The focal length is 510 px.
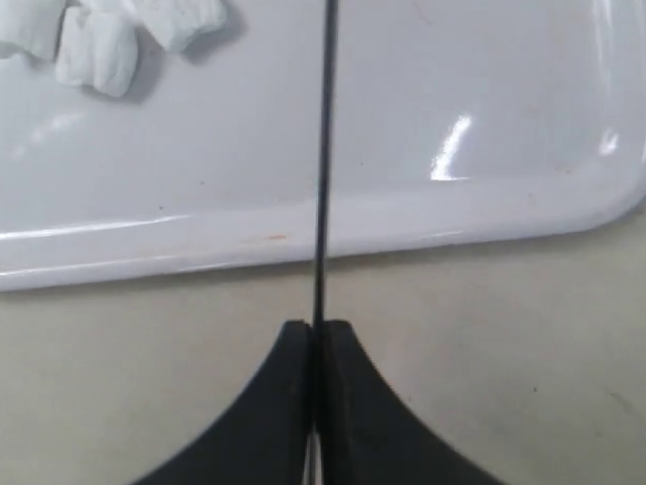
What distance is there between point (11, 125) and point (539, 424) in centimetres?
21.0

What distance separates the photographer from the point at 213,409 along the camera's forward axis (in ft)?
0.611

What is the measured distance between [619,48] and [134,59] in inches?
6.28

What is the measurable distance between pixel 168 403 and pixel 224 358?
0.026m

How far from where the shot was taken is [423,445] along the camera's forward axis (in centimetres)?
7.2

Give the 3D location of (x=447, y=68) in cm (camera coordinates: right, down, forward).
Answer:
(4.1, -5.8, 16.9)

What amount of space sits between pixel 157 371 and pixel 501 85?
0.154 metres

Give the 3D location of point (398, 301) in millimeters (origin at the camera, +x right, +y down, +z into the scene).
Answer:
(26, 20, 177)

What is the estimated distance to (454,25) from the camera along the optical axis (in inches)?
6.61

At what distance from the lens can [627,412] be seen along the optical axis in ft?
0.569

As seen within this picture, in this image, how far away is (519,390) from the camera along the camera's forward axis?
0.176 m

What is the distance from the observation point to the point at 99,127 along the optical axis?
0.180m

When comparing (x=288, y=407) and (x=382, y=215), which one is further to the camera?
(x=382, y=215)

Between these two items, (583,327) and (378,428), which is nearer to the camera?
(378,428)

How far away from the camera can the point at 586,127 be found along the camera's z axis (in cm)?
16.5

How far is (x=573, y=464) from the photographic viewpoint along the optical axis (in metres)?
0.177

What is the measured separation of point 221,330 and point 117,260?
0.043 metres

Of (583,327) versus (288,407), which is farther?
(583,327)

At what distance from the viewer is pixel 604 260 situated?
6.69 inches

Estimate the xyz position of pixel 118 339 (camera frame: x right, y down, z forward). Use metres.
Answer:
(-0.074, 0.035, 0.187)

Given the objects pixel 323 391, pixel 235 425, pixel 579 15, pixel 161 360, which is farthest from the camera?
pixel 161 360

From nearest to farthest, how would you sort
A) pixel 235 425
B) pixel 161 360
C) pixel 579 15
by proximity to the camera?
pixel 235 425, pixel 579 15, pixel 161 360

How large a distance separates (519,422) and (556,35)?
128mm
